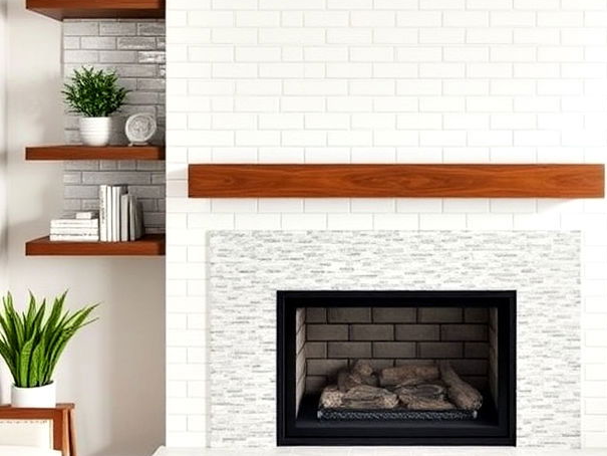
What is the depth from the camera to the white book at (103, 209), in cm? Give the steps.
Edges: (104, 184), (105, 242)
Physical span parallel to the image plane: about 23.9 cm
Span in pixels = sqrt((105 - 104)^2 + (242 - 184)^2) = 58 px
Focal length: about 1040 px
Distance from the camera = focal length * physical span / span in pixels = 1040 * 23.9 / 58 = 428.6 cm
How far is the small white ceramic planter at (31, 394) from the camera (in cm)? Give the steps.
Edges: (11, 397), (56, 395)
Physical span parallel to the image plane: about 17.9 cm
Span in pixels = sqrt((56 - 11)^2 + (397 - 395)^2) = 45 px
Distance from the camera = focal length * physical span / span in pixels = 1040 * 17.9 / 45 = 413.7 cm
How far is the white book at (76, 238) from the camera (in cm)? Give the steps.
Edges: (49, 237), (98, 238)
Physical span parallel to the image plane: about 20.4 cm
Span in pixels = sqrt((98 - 49)^2 + (238 - 237)^2) = 49 px
Distance from the camera = focal length * physical span / span in pixels = 1040 * 20.4 / 49 = 433.0 cm
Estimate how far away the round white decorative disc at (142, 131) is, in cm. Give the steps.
Edges: (140, 112), (140, 145)
Physical span parallel to the image plane: about 14.0 cm
Span in pixels = 145 - 112 = 33 px
Distance from the camera = focal length * physical span / span in pixels = 1040 * 14.0 / 33 = 441.2 cm
